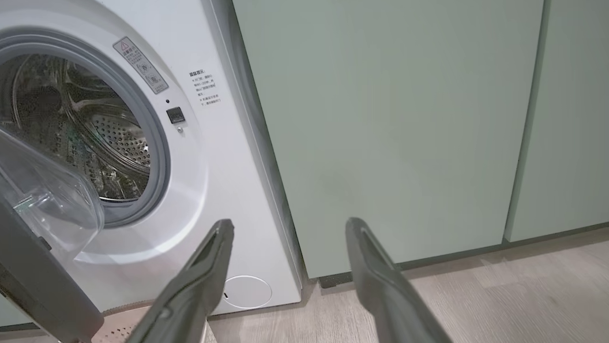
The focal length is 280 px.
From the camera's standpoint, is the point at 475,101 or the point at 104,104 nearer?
the point at 475,101

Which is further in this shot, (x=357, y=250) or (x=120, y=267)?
(x=120, y=267)

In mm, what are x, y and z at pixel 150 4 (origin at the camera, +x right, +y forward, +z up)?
(-197, 371, 214)

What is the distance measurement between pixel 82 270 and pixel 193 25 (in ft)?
1.80

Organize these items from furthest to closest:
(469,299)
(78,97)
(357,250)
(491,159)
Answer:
(78,97) > (469,299) > (491,159) > (357,250)

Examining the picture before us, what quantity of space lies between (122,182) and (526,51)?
2.516 feet

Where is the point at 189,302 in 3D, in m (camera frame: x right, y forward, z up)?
(-0.029, 0.067, -0.033)

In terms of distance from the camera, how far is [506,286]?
603 mm

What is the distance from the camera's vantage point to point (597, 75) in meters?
0.47

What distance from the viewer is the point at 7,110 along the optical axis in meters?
0.48

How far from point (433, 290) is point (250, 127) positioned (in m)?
0.54

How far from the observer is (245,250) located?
0.55 meters

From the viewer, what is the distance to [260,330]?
0.61 meters

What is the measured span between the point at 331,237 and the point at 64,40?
537 mm

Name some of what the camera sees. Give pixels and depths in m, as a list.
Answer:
- steel drum [86,130]: 0.700 m

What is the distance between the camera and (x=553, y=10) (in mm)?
423

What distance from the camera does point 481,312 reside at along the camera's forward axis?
56.2cm

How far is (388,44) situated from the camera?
0.42 metres
